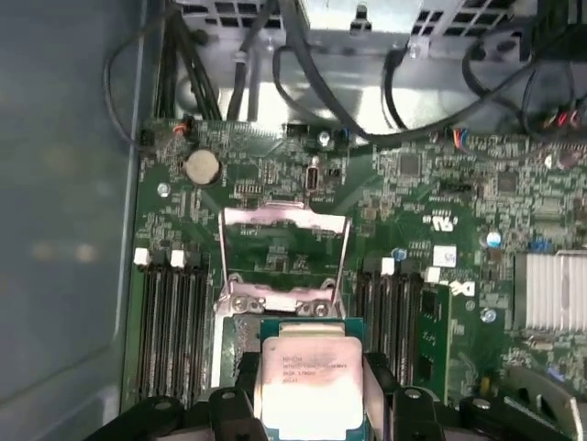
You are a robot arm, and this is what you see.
distance from pixel (215,165) to the cpu cover near (285,246), in cm? 6.2cm
how far apart pixel (371,334) and pixel (326,249)
In cm, please. 5.5cm
How far is pixel (370,399) away from pixel (477,220), in cm? 13.1cm
Estimate the distance from the camera to pixel (477,220). In cm, please. 21.3cm
Check the photo: how much farther is the cpu cover near (285,246) than pixel (364,428), in cm? 6.0cm
